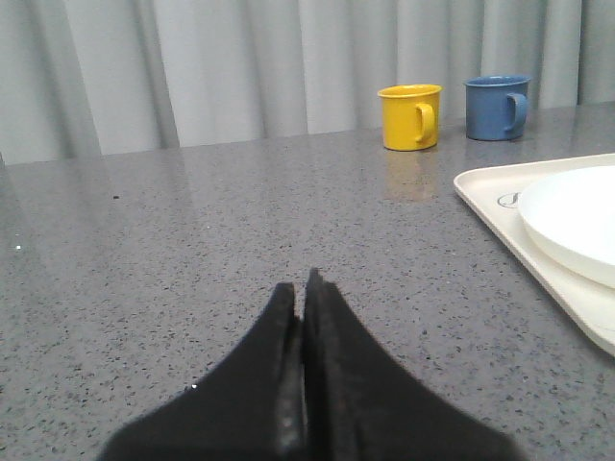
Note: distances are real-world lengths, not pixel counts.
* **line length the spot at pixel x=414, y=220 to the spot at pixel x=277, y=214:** 0.124 m.
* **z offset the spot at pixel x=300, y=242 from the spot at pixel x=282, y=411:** 0.301 m.
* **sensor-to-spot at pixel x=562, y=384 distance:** 0.208 m.
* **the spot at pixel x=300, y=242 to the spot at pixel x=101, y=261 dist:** 0.159 m.
